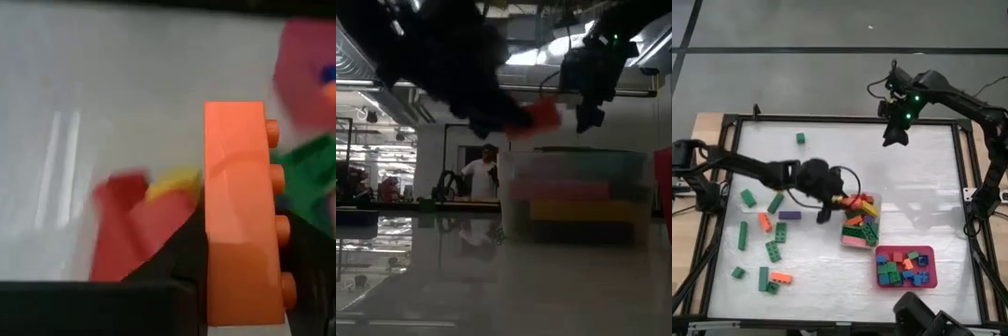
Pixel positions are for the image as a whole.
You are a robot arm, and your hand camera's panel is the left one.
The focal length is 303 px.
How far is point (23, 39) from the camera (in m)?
0.343
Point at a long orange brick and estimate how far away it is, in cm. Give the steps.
Pixel: (235, 177)
Endpoints: (204, 214), (274, 212)
Apparent size = √((274 - 204)² + (214 - 212)²) = 70 px
Actual size ≈ 2.0 cm
Distance = focal length · actual size / apparent size = 303 · 2.0 / 70 = 8.7 cm
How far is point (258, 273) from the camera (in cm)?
7.7
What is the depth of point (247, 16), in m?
0.460
